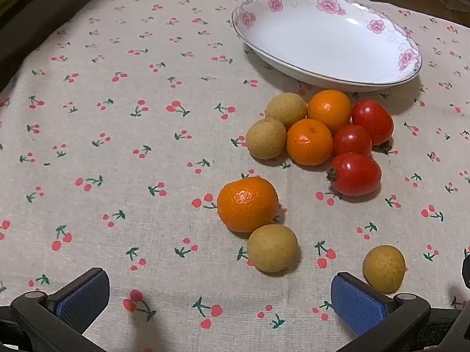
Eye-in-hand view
Which side of centre would the cherry-print cloth at (x=104, y=157) appear on in a copy of this photo wrongly mirrored left-to-right twice, left or right?
Left.

Plotting raw top-origin pixel (x, y) centers on a standard y-up chart, which point sits nearer the chart's bottom, the small tan fruit at (x=265, y=136) or the mandarin at (x=247, y=205)?
The small tan fruit.

Which half of the picture would contain the part of the flowered white plate at (x=327, y=40), left or right, after a flip that keeps the top and bottom edges where they are?
Left.

If this photo were flipped upside down, would the small tan fruit at (x=265, y=136) appear above the mandarin at (x=247, y=205)?
No.

